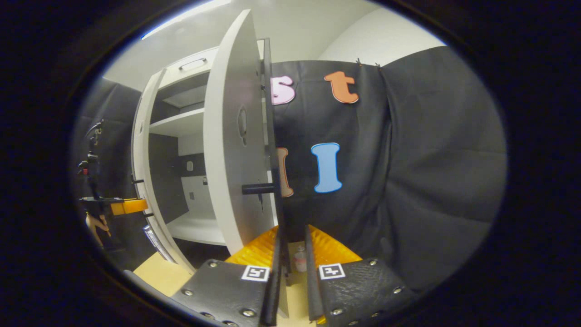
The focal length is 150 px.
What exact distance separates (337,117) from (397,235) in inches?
32.37

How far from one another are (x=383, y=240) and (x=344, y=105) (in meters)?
0.938

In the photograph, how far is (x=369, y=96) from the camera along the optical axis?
680 mm

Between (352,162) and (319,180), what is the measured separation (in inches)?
8.14

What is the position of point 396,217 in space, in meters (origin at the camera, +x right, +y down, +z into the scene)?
(0.575, 0.313, 0.604)

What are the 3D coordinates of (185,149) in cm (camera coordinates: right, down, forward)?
(-50.4, -9.5, 55.8)

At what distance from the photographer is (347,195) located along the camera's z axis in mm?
729

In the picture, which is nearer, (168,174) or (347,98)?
(168,174)

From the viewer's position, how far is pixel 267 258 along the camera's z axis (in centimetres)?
8.5

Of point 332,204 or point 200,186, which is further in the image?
point 332,204

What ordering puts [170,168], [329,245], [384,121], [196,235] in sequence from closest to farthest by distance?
1. [329,245]
2. [196,235]
3. [170,168]
4. [384,121]

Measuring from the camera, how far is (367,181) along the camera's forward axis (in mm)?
712

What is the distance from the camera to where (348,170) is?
2.373 feet

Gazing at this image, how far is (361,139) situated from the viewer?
0.707 m

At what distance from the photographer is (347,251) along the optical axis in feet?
0.284

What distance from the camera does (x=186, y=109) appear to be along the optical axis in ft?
1.763

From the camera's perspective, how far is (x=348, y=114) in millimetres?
705

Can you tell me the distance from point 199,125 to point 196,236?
46.7cm

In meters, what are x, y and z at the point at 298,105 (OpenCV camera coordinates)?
(0.037, -0.364, 0.698)

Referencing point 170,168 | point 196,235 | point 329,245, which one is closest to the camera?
point 329,245

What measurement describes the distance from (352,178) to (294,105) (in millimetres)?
532

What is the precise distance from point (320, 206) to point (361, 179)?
0.275m

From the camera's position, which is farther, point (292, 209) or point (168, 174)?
point (292, 209)
